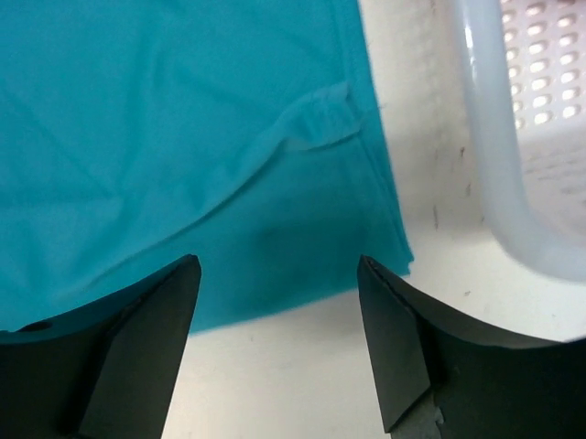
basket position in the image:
494,138
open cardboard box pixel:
Not visible
